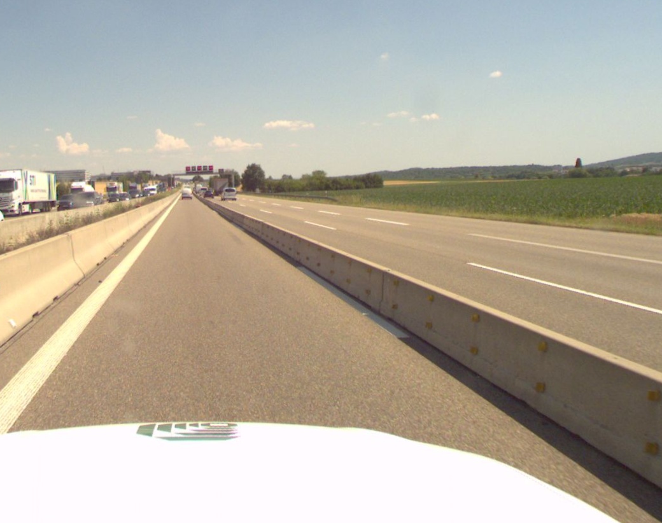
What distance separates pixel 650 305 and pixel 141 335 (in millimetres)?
6619

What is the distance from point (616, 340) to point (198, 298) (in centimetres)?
486

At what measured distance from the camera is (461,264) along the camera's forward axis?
13.4 metres

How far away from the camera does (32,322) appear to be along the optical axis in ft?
22.3

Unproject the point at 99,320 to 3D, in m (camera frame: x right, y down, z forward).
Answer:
(-2.74, 0.72, 6.97)

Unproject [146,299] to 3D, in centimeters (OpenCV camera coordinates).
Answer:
(-264, 56, 848)

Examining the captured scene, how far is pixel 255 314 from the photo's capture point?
25.3 feet

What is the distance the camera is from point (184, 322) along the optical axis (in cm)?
710

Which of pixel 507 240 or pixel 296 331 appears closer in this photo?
pixel 296 331

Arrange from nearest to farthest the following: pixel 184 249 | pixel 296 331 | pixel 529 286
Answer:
pixel 296 331
pixel 529 286
pixel 184 249

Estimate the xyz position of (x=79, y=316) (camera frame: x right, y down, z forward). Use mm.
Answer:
(-3106, 703, 7215)

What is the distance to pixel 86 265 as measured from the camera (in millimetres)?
11026

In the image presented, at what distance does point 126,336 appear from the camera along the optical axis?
6.33m

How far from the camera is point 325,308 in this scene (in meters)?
8.30

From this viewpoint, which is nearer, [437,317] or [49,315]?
[437,317]

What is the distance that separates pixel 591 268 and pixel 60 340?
409 inches

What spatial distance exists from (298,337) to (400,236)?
587 inches

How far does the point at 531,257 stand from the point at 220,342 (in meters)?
10.4

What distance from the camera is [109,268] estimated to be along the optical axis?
1171 centimetres

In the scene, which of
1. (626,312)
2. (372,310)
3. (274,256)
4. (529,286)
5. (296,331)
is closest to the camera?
(296,331)

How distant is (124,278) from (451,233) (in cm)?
1415

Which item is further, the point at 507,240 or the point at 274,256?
the point at 507,240

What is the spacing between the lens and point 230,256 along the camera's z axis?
14.4m
